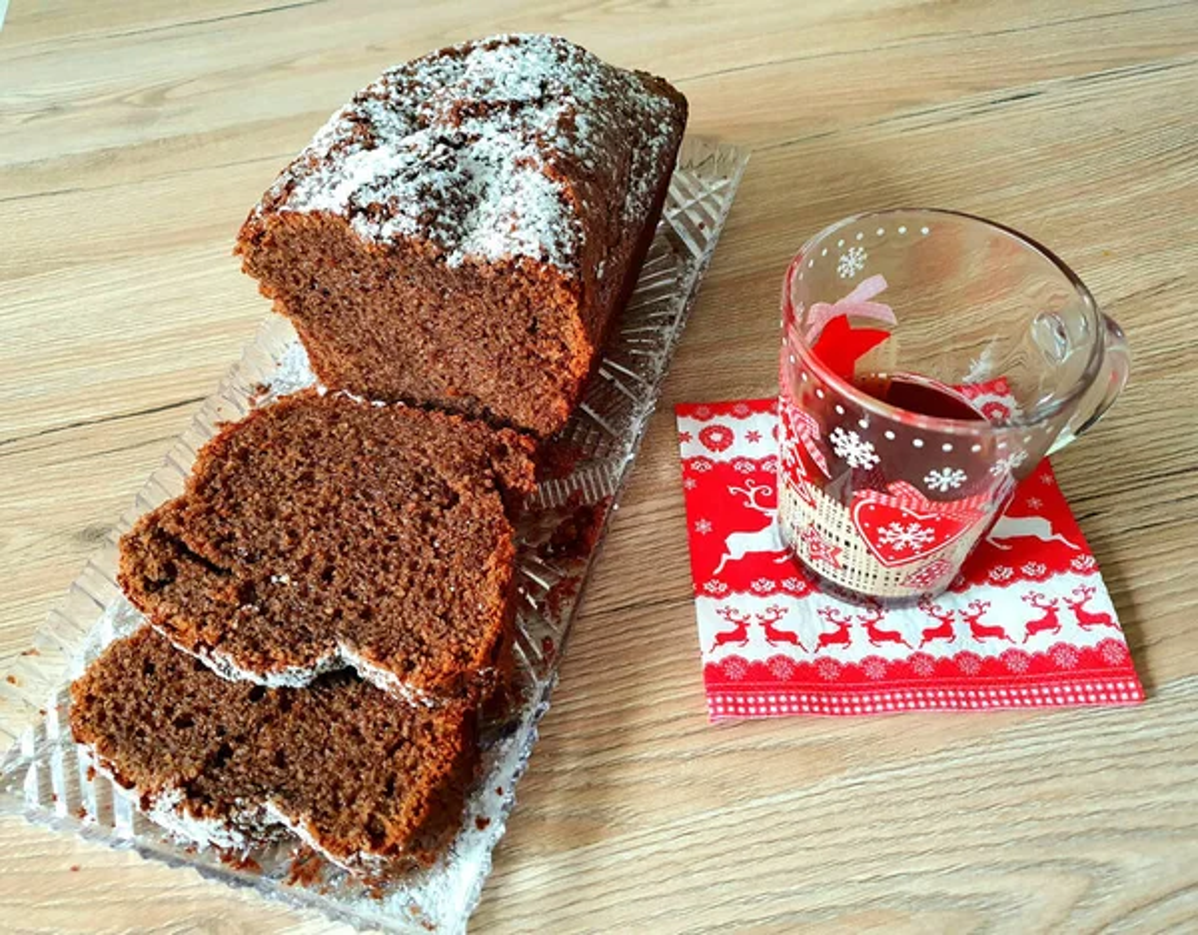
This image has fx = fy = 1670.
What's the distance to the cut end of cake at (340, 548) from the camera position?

The distance between the lens and the cut end of cake at (340, 548) is 0.448 m.

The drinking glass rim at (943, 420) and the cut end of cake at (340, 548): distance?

The drinking glass rim at (943, 420) and the cut end of cake at (340, 548) sit about 0.164 m from each other.

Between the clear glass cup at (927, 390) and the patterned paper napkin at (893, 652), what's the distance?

Measured point to point, the clear glass cup at (927, 390) and the patterned paper napkin at (893, 652) are 0.071 m apart.

